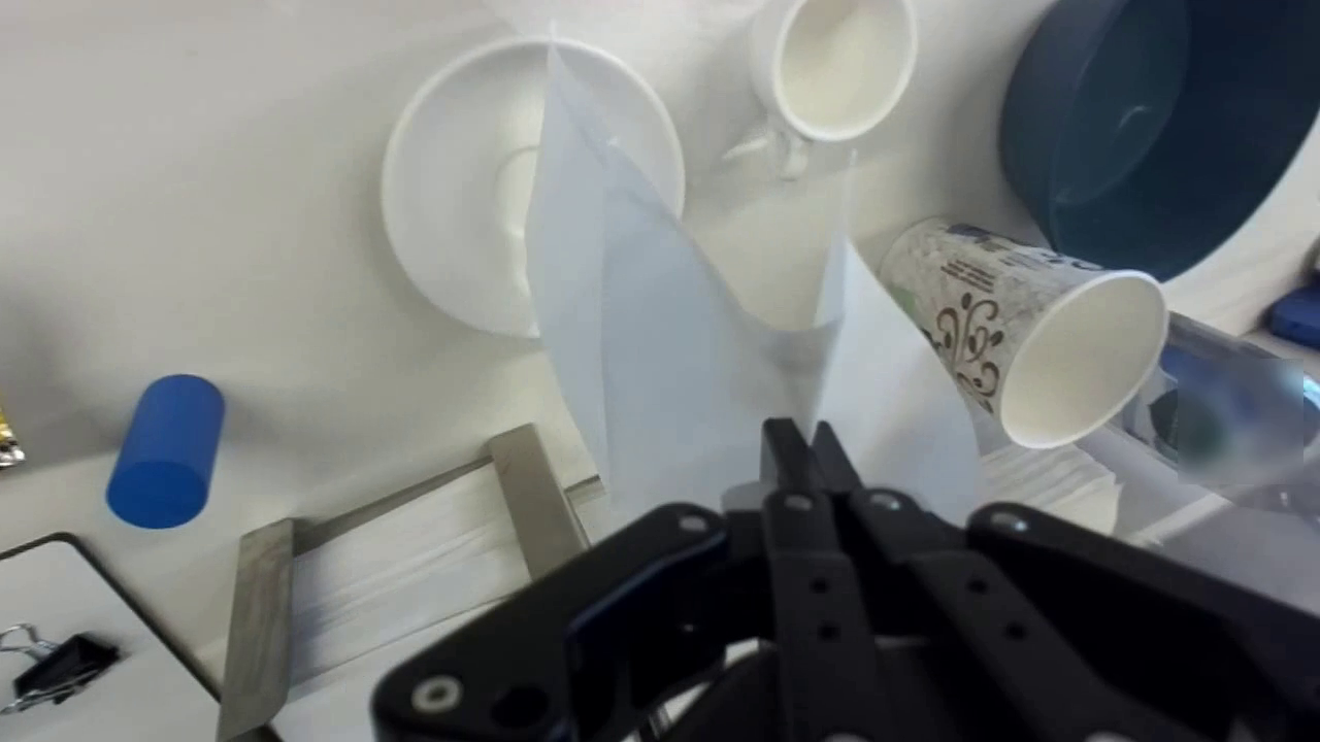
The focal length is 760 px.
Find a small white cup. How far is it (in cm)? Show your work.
Pixel: (831, 44)
Endpoints: (755, 89), (904, 89)
Size in pixels = 904 - 755 = 149 px
Actual size ≈ 6.0 cm
Depth = focal length × actual size / size in pixels = 760 × 6.0 / 149 = 30.6 cm
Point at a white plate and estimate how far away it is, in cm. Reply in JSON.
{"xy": [460, 153], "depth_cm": 28.7}
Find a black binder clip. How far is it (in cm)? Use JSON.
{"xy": [75, 661], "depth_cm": 31.8}
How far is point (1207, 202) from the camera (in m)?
0.399
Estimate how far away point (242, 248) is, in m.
0.283
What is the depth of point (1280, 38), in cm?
36.4
